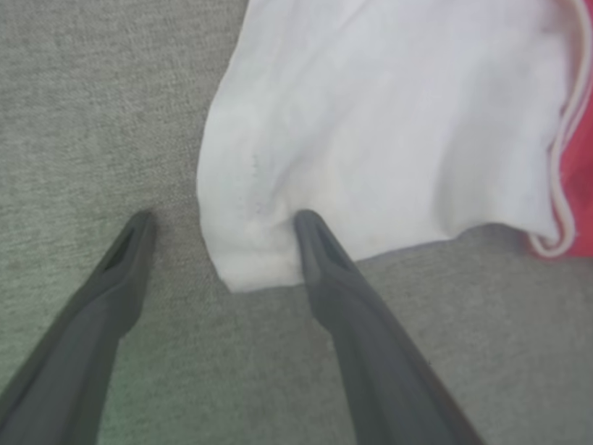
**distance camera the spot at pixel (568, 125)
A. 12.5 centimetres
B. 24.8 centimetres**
A

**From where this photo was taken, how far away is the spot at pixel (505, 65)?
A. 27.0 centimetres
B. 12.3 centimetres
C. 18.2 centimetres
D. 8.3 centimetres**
B

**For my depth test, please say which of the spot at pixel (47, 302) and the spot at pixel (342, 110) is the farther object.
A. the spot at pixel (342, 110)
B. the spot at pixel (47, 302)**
A

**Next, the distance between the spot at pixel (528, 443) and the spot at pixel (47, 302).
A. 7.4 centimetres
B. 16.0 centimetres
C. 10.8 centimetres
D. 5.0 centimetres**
B

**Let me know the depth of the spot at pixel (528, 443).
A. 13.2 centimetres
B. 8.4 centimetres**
A

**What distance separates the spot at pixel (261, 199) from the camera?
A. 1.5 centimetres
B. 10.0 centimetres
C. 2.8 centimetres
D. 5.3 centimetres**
B

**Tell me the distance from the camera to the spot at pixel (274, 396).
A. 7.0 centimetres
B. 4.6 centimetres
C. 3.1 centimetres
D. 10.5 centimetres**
D

